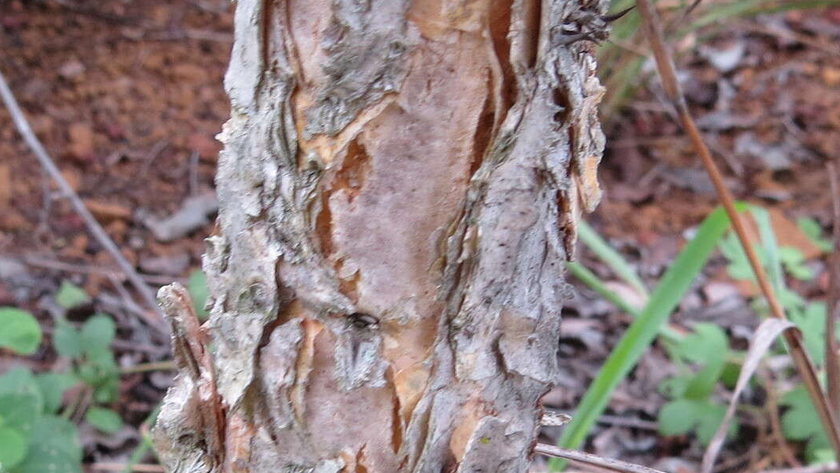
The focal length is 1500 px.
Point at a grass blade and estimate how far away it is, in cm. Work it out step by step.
Pixel: (646, 326)
Edge pixels: (564, 445), (724, 211)
Span in pixels = sqrt((724 - 564)^2 + (445 - 211)^2) = 283 px
Real span ≈ 9.0 cm
Distance = focal length * real span / span in pixels = 1500 * 9.0 / 283 = 47.7 cm
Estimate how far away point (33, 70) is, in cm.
79.9
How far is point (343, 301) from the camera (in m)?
0.33
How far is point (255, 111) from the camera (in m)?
0.33
